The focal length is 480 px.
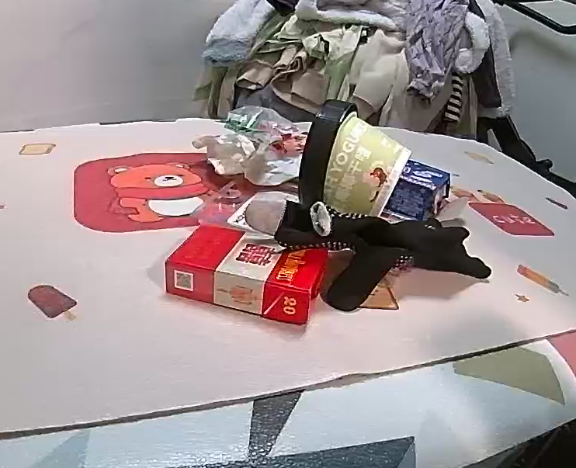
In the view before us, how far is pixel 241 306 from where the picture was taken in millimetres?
272

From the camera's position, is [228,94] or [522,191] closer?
[522,191]

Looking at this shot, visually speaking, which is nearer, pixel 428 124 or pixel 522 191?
pixel 522 191

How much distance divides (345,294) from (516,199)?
1.307 feet

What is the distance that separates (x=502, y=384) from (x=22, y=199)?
1.311 feet

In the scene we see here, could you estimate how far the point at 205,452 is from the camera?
18.7cm

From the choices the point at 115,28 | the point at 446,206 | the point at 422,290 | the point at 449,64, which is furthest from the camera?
the point at 115,28

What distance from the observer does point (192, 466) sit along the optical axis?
0.180 m

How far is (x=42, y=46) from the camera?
3.326ft

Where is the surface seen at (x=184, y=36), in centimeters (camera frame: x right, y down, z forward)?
(-27.5, -56.2, 123.7)

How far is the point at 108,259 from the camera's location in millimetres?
307

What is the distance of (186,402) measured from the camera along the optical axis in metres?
0.208

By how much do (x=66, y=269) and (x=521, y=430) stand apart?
0.300 metres

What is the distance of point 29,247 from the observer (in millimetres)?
307

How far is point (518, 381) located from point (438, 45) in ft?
2.982

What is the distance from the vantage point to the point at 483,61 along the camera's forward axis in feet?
3.449

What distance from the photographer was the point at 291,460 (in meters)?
0.192

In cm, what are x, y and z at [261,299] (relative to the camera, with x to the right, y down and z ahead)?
(-1.5, 3.7, 26.7)

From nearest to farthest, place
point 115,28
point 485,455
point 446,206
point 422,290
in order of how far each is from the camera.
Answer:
point 485,455 → point 422,290 → point 446,206 → point 115,28

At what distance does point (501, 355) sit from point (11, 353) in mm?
293

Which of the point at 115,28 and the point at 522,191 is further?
the point at 115,28

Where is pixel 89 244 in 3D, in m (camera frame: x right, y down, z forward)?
(-0.141, 0.003, 0.322)

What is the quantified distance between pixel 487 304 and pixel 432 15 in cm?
88.0
